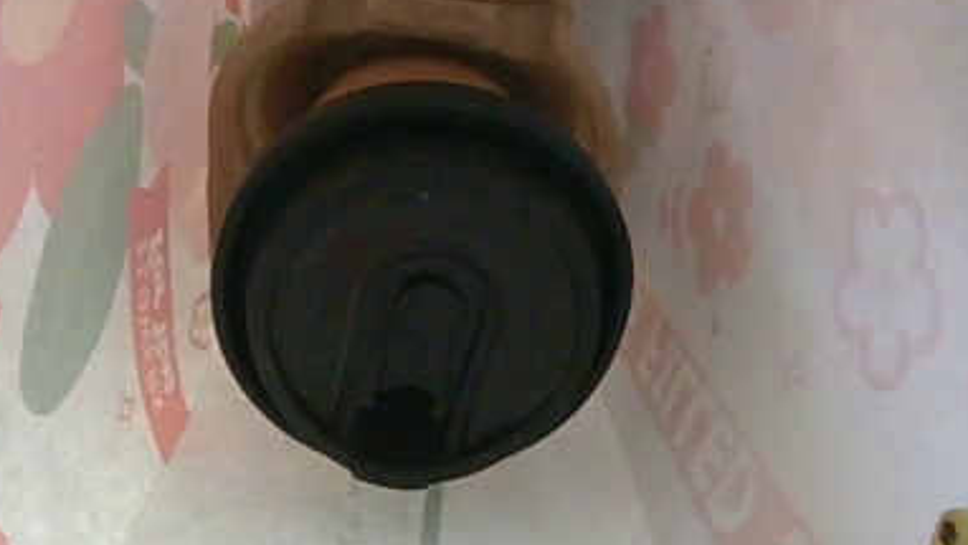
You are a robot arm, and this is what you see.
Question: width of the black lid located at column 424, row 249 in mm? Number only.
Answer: 84

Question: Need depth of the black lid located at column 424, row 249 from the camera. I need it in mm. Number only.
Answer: 195

